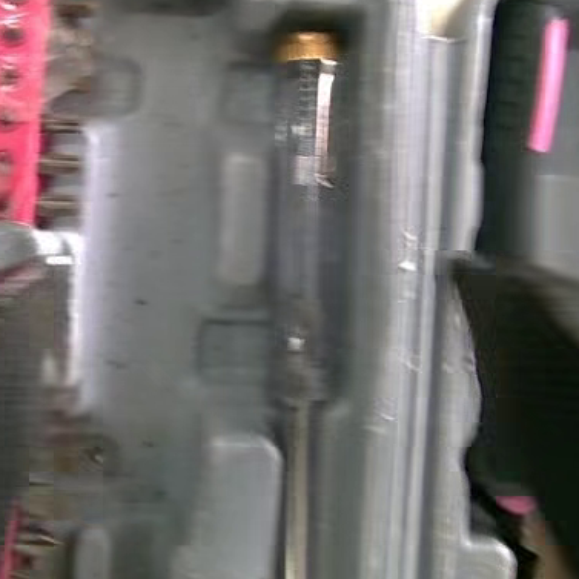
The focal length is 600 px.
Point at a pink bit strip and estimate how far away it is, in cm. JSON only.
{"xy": [558, 29], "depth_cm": 11.4}
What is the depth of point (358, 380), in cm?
11.1
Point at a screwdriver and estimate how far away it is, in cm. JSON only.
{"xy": [309, 52], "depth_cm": 11.3}
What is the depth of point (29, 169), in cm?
10.9
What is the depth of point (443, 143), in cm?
11.1
